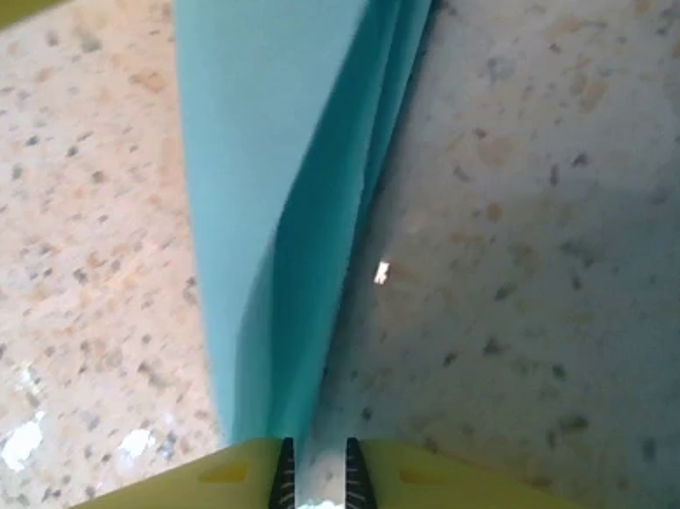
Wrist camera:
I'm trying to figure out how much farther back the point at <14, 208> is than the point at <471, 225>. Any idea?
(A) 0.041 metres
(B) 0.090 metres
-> A
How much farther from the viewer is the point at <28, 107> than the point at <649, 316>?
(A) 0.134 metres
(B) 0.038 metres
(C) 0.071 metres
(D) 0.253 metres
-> B
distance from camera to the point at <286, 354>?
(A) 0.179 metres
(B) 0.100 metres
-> B
